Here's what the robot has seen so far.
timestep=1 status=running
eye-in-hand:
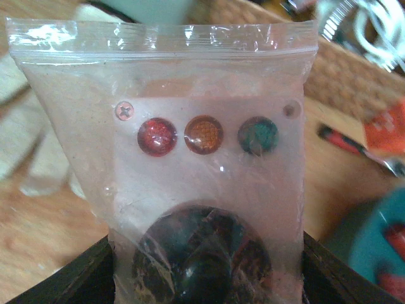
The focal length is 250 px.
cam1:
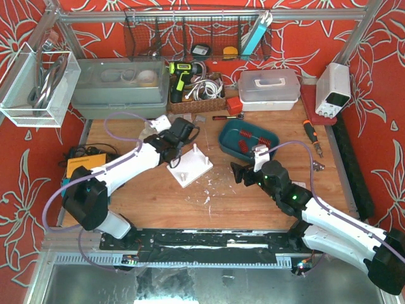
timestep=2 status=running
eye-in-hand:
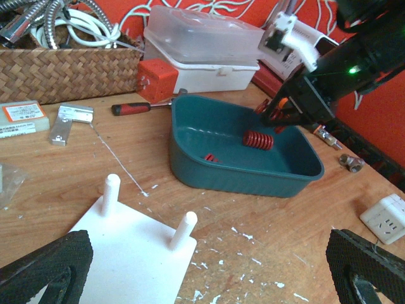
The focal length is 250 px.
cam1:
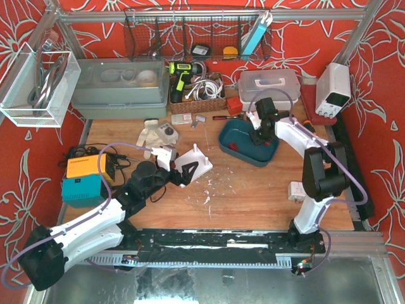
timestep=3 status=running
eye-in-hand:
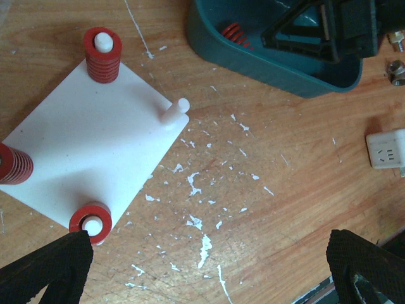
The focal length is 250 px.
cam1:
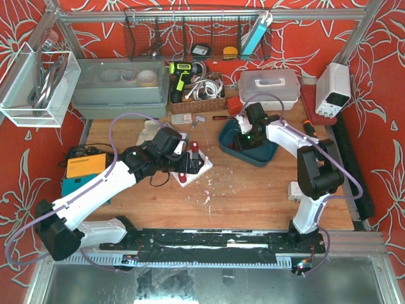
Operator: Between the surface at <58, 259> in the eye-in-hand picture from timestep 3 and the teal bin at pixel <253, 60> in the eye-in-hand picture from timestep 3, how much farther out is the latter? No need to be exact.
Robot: around 20 cm
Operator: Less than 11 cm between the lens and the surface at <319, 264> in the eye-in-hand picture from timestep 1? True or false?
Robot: true
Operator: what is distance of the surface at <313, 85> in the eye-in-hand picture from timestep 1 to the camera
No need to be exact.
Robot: around 31 cm
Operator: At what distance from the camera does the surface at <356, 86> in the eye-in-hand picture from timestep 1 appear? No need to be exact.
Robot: around 29 cm
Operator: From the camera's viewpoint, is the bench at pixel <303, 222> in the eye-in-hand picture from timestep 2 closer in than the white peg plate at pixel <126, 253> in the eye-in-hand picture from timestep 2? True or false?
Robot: false
